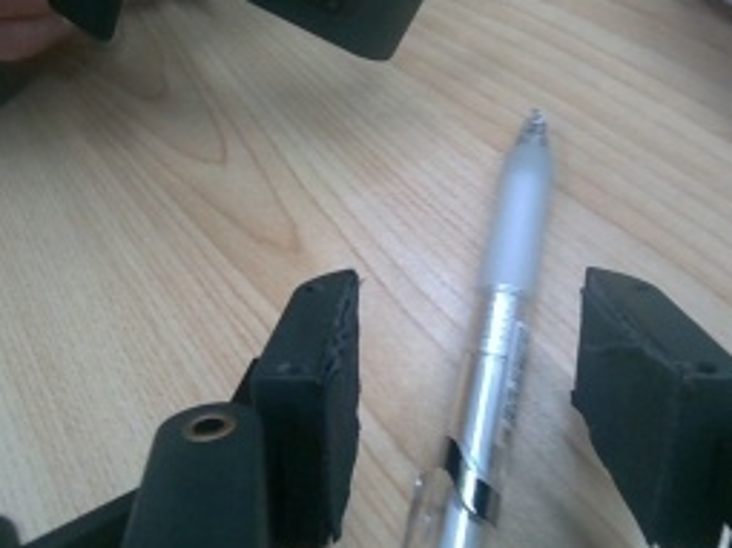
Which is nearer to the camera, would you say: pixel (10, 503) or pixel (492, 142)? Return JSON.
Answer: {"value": "pixel (10, 503)"}
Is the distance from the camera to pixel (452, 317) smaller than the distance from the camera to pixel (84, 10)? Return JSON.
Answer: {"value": true}
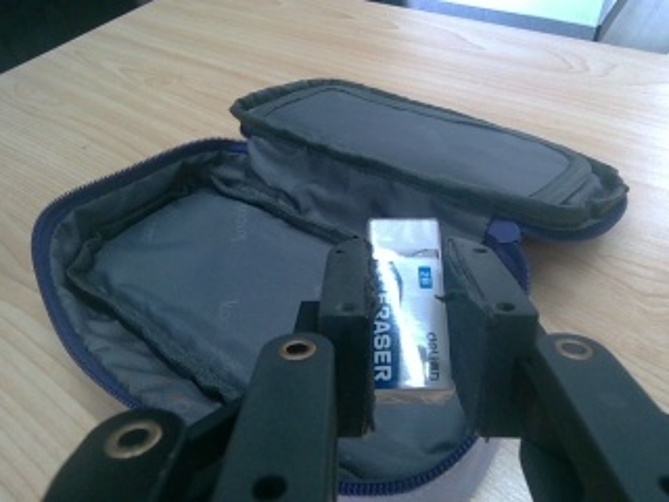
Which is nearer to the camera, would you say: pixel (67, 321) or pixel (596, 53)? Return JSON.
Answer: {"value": "pixel (67, 321)"}
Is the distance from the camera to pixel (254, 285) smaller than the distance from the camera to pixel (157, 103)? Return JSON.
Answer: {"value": true}
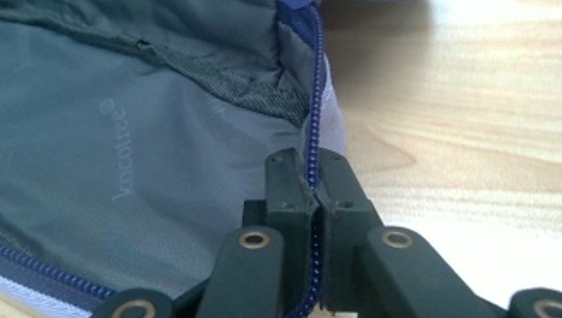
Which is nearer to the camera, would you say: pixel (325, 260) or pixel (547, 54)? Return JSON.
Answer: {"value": "pixel (325, 260)"}
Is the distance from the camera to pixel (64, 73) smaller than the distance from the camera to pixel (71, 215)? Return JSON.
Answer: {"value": false}
